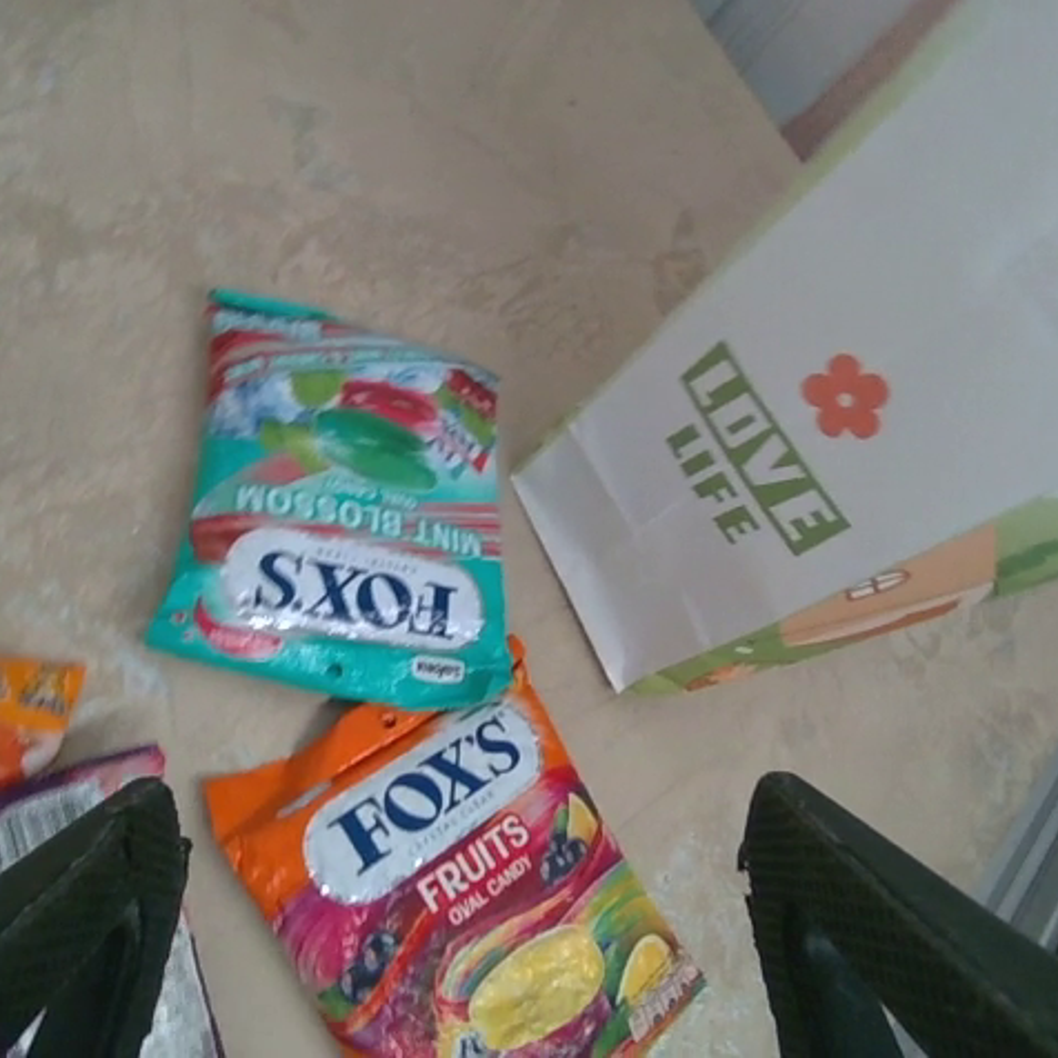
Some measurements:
* **the teal packet at pixel (338, 552) width across (m):** 0.12
* **larger camera distance the bag at pixel (901, 418) or the tiny orange packet at pixel (456, 907):** tiny orange packet
